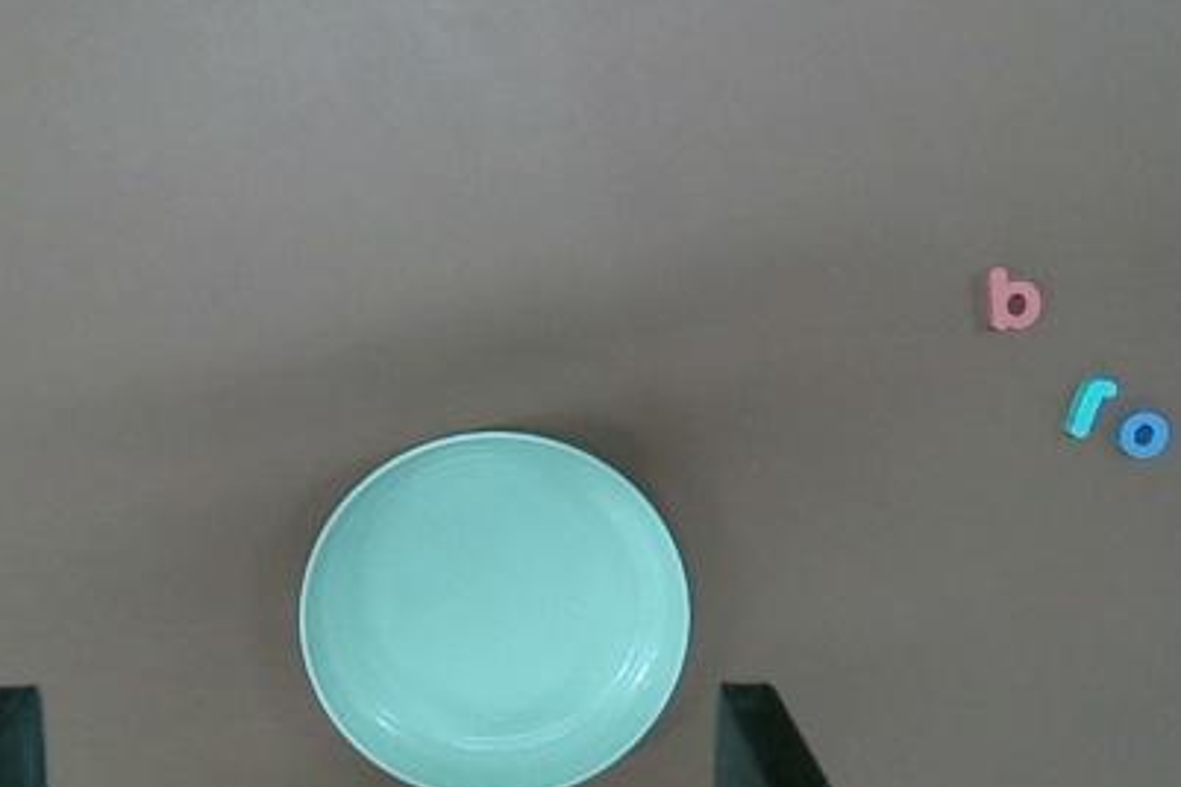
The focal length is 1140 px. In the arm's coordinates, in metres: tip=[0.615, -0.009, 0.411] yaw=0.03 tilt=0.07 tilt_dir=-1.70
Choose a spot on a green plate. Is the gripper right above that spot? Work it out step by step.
Green plate: at (495, 615)
Where the gripper would land: (444, 272)
Gap right in the picture ≈ 0.023 m
Gap up in the picture ≈ -0.180 m
Picture right, in the arm's axes = (cos(yaw), sin(yaw)) = (cos(0.03), sin(0.03)) = (1.000, 0.030)
Picture up, in the arm's axes = (-sin(yaw), cos(yaw)) = (-0.030, 1.000)
Move = gap right · picture right + gap up · picture up = 0.023 · (1.000, 0.030) + (-0.180) · (-0.030, 1.000) = (0.028, -0.179) m
Target = tip + move = (0.615, -0.009) + (0.028, -0.179) = (0.643, -0.188) m
Length of the move = √(0.028² + (-0.179)²) = 0.181 m
Lined up (within 0.02 m)? 0.181 ≥ 0.02, so no
